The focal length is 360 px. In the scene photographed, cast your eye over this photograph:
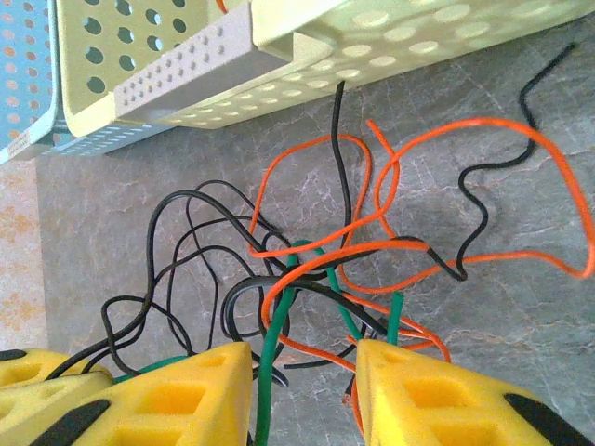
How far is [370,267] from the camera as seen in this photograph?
158 millimetres

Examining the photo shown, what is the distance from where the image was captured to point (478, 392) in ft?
0.210

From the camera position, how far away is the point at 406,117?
143mm

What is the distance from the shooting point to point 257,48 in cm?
8.0

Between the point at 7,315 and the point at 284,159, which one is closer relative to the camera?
the point at 284,159

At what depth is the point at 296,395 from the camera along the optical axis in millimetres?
193

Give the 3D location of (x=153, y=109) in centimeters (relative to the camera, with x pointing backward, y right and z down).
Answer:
(-12.3, -5.0, -3.8)

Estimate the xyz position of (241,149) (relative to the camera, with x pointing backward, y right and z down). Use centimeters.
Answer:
(-21.5, -3.6, -4.2)

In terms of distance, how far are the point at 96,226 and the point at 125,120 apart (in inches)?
12.11

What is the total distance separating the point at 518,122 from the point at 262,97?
98 mm

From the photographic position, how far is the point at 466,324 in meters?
0.131

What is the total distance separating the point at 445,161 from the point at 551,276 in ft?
0.168

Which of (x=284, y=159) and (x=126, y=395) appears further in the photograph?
(x=284, y=159)

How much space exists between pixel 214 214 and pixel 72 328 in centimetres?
37.3

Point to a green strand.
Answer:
(267, 373)

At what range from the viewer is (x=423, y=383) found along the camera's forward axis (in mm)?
71

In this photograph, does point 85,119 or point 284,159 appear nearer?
point 85,119

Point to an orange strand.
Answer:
(483,123)

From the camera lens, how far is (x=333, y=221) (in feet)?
0.560
